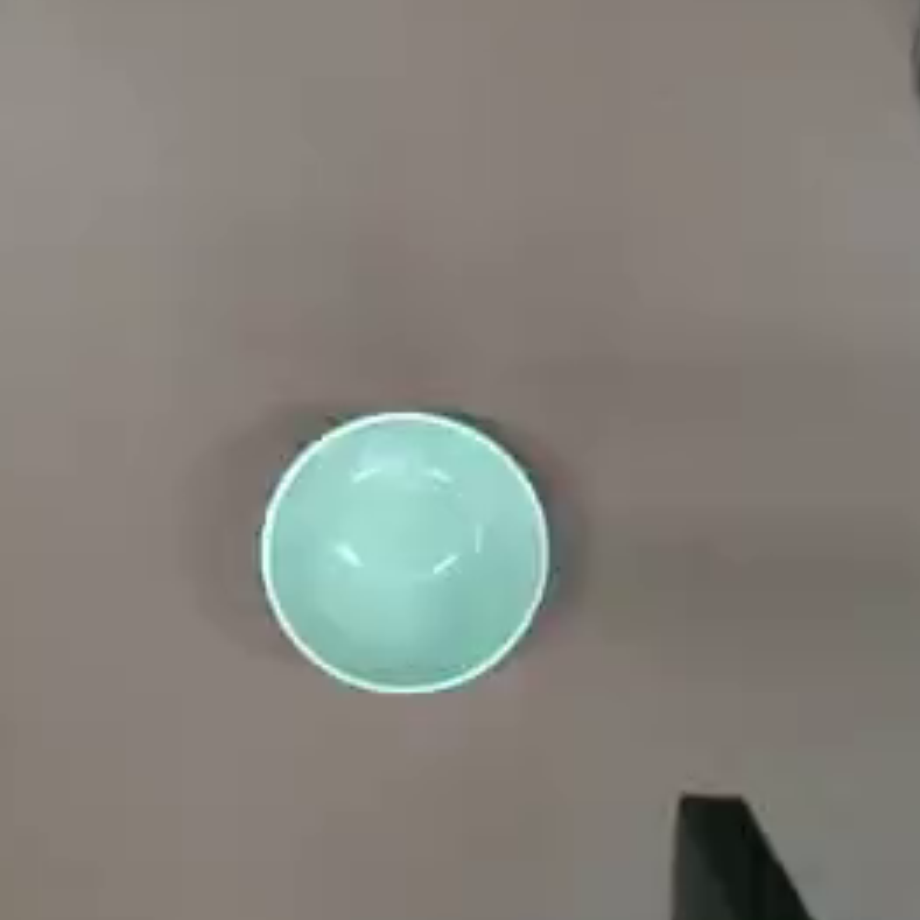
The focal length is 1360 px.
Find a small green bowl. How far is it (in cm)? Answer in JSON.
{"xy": [407, 547], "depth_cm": 61.7}
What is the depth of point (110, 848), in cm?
64.3
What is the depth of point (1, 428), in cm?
62.4
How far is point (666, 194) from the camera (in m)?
0.608
